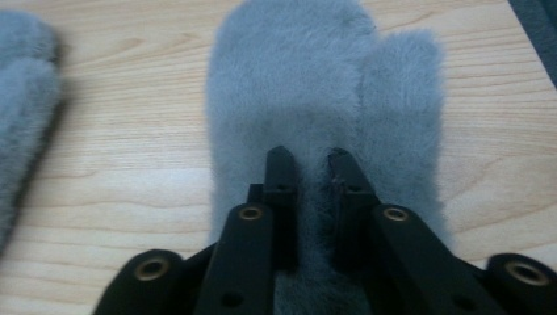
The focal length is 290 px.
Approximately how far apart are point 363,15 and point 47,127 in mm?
193

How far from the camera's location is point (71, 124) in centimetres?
16.3

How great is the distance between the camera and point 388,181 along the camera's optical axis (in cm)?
10.2

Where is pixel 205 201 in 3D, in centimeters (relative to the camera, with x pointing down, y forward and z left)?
(2.0, 12.8, 3.2)

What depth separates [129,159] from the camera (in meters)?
0.147

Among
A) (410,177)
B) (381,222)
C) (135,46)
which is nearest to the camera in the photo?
(381,222)

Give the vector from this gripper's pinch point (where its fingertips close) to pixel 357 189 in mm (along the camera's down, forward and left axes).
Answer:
(2, -35, -13)

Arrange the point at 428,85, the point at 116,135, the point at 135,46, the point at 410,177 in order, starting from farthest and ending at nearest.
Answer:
the point at 135,46 > the point at 116,135 > the point at 428,85 > the point at 410,177

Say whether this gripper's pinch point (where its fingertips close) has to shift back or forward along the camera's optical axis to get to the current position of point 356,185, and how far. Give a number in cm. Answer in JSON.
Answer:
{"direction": "back", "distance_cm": 3.4}

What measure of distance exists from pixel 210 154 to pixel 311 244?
68mm

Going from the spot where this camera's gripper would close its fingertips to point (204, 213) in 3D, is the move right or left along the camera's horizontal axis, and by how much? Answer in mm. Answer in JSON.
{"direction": "left", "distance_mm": 41}

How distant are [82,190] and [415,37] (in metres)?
0.186

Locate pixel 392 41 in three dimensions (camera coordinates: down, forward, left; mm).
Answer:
(-59, 145, -58)

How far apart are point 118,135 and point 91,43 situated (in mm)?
87

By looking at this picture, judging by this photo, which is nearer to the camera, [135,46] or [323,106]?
[323,106]

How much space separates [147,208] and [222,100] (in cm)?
6.2

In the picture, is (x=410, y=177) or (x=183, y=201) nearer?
(x=410, y=177)

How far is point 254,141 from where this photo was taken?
0.400ft

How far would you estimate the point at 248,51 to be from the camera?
0.150m

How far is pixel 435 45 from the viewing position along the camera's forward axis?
0.501 feet

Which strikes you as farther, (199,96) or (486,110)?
(199,96)

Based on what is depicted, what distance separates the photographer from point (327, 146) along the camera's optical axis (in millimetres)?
113

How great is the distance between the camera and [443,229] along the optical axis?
112mm

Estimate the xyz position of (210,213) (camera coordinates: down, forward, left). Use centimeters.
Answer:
(2.4, 12.1, 2.8)

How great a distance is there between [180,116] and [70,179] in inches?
2.53

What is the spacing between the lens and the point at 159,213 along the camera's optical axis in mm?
132

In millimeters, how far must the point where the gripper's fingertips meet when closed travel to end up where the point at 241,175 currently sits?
24
